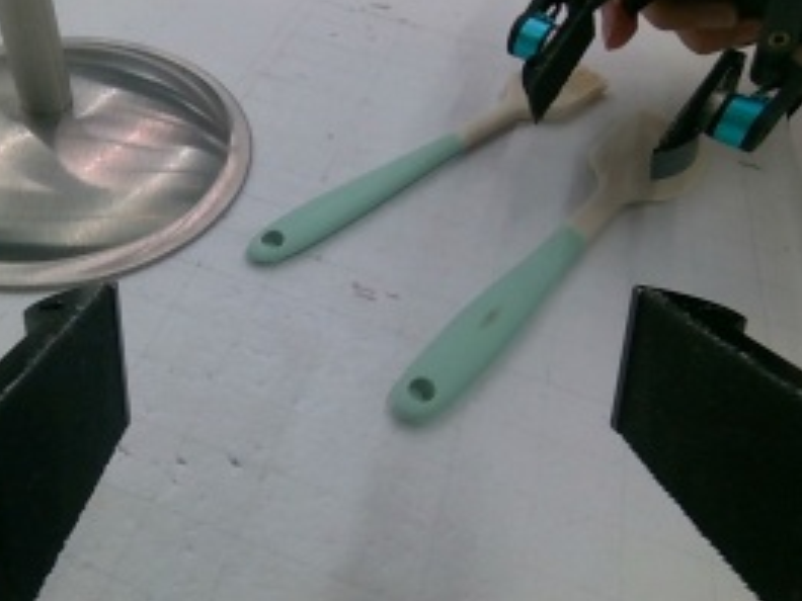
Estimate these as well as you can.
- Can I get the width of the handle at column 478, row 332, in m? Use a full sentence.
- The width across the handle at column 478, row 332 works out to 0.017 m.
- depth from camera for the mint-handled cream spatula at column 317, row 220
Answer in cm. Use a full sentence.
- The distance between the lens and the mint-handled cream spatula at column 317, row 220 is 23.5 cm.
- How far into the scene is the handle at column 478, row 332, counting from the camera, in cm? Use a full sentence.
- The estimated depth of the handle at column 478, row 332 from the camera is 21.5 cm.
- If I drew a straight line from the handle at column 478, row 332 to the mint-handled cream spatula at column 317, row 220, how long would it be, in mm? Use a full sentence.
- Going straight from the handle at column 478, row 332 to the mint-handled cream spatula at column 317, row 220 covers 68 mm.
